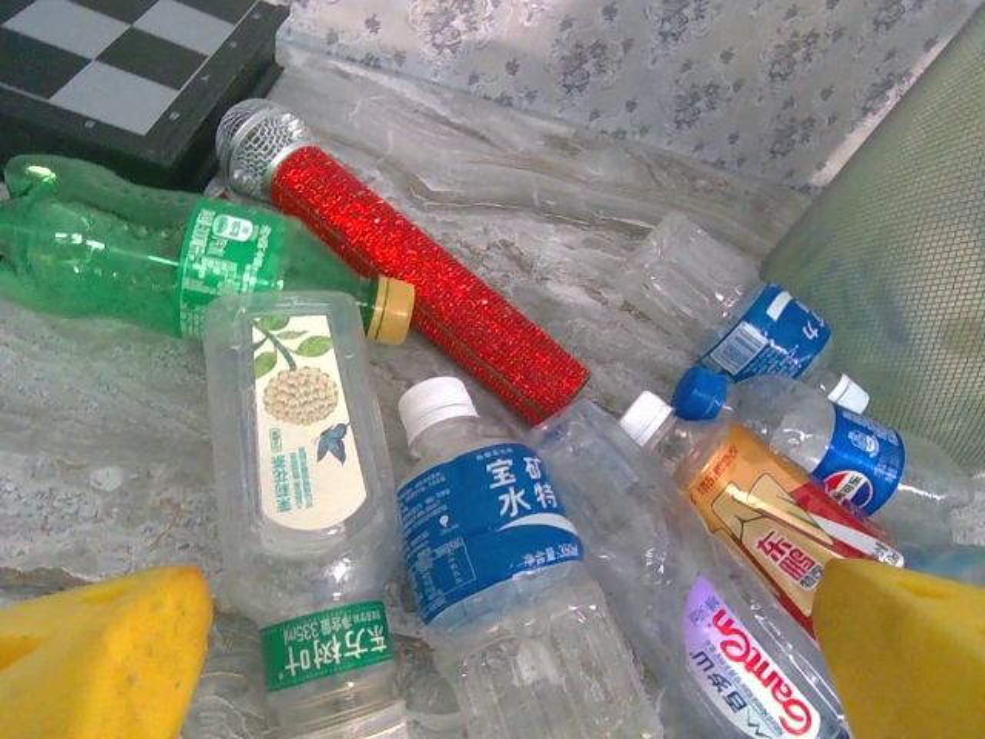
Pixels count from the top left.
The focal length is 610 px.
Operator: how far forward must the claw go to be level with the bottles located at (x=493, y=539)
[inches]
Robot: 3.4 in
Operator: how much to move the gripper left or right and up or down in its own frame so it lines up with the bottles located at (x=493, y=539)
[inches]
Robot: left 0.2 in, then down 2.6 in
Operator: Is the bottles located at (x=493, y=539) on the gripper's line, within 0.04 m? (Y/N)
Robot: N
